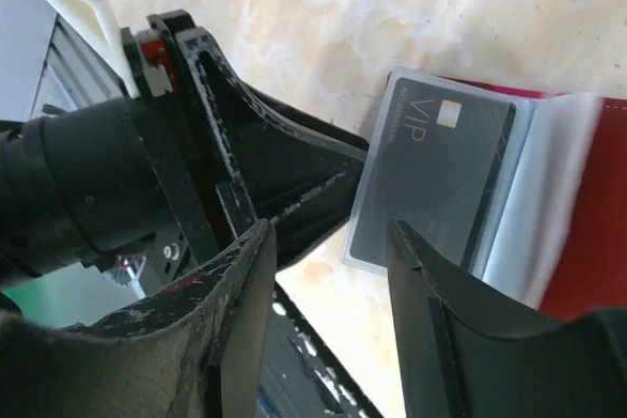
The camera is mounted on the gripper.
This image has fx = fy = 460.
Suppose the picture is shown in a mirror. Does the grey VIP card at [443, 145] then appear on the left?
yes
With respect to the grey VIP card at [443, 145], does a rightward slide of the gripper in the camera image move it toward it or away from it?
toward it
